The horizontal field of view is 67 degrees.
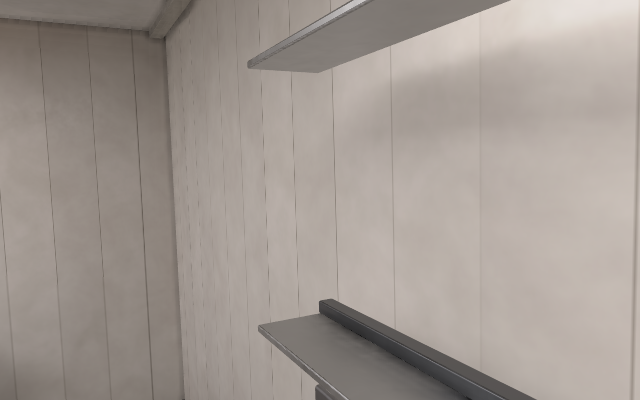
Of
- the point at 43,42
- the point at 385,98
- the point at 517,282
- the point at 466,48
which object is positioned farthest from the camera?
the point at 43,42

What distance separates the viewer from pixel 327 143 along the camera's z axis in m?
1.527

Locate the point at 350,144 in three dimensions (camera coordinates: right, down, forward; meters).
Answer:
(0.088, -0.160, 1.404)

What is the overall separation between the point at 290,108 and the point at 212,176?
1.144 m

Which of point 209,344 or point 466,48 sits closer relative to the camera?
point 466,48

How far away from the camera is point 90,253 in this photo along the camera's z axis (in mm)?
3570

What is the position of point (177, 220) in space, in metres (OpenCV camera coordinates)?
(-1.098, 0.158, 3.759)

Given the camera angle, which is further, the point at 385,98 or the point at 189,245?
the point at 189,245

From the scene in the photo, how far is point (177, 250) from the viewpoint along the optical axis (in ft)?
12.584

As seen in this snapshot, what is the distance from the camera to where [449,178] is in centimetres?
104.9

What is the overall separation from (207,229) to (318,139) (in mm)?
1569

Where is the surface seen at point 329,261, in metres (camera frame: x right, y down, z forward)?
(0.030, 0.197, 1.565)

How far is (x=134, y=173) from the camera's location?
367.7 centimetres

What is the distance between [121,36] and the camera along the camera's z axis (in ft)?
11.748

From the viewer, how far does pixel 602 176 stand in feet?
2.455

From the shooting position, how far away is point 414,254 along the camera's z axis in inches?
46.17

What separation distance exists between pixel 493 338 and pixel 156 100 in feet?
10.968

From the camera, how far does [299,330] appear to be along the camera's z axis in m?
1.084

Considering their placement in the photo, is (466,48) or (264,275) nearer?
(466,48)

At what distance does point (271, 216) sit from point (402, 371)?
1.207 m

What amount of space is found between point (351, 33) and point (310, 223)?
3.089 ft

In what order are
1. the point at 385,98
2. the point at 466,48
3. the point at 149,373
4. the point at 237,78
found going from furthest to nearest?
the point at 149,373
the point at 237,78
the point at 385,98
the point at 466,48

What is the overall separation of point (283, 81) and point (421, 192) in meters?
0.869
